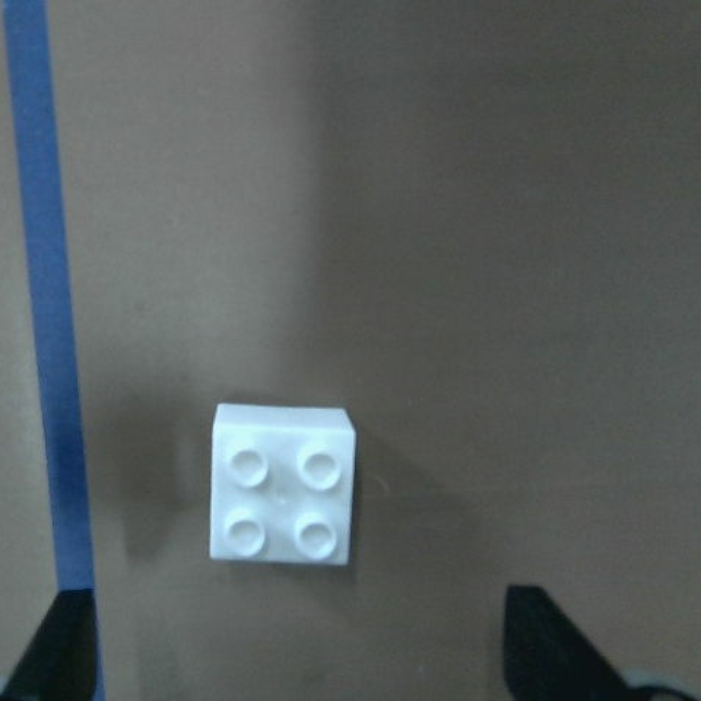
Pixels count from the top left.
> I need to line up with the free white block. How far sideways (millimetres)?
left by 5
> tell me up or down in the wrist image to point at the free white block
up
